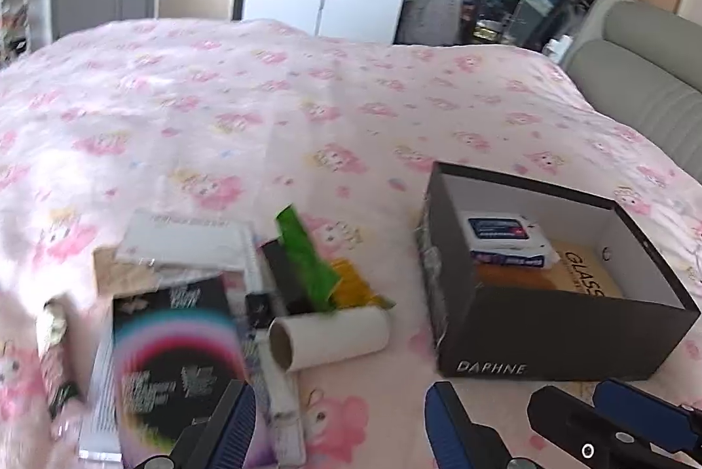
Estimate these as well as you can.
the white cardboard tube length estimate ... 4.2 inches
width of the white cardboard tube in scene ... 1.5 inches
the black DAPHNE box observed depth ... 13.0 inches
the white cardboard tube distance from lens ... 12.3 inches
